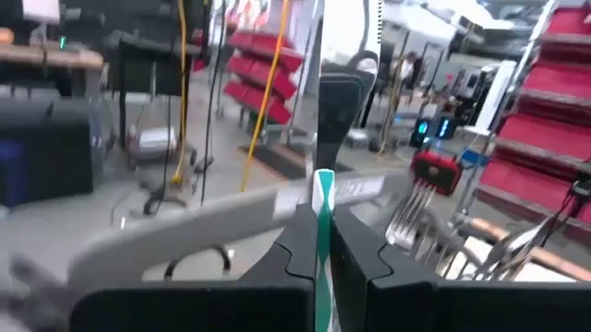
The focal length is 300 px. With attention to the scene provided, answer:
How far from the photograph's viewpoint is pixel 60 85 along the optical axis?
6.028ft

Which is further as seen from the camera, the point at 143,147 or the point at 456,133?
the point at 456,133

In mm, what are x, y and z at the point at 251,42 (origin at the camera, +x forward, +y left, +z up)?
(3458, 536, 1468)

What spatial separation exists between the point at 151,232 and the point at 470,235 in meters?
0.574

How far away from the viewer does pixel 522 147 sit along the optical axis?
2.030 meters

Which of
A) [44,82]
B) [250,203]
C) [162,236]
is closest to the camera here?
[162,236]

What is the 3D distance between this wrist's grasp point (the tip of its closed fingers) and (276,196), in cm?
4.2

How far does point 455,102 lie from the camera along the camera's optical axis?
14.201 feet

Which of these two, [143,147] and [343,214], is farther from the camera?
[143,147]

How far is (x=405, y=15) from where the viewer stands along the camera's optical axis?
162.49 inches

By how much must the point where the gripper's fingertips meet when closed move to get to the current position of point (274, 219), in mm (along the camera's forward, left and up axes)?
(38, 22, -6)

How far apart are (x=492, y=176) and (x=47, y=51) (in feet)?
9.915

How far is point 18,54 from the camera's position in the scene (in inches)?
61.48

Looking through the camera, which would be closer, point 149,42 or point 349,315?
point 349,315

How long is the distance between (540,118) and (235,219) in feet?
8.392

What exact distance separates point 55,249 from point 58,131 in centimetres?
66.2

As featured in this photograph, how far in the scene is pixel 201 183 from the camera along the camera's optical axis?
7.783 ft

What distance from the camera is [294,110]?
145.99 inches

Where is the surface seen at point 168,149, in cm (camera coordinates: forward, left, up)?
(253.5, 109.9, 16.5)

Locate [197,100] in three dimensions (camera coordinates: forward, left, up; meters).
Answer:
(3.744, 1.263, 0.869)

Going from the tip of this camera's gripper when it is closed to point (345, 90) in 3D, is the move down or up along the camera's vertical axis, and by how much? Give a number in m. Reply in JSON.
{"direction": "up", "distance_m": 0.042}

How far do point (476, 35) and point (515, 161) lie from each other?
9.673 ft

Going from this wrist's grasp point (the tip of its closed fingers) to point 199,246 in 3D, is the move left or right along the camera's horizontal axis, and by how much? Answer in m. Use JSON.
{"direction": "left", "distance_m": 0.052}

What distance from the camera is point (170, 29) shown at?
2132 mm

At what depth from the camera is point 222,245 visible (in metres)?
0.133

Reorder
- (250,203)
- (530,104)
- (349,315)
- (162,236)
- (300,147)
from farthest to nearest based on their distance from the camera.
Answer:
(300,147)
(530,104)
(250,203)
(162,236)
(349,315)

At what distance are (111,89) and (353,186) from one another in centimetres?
255.6
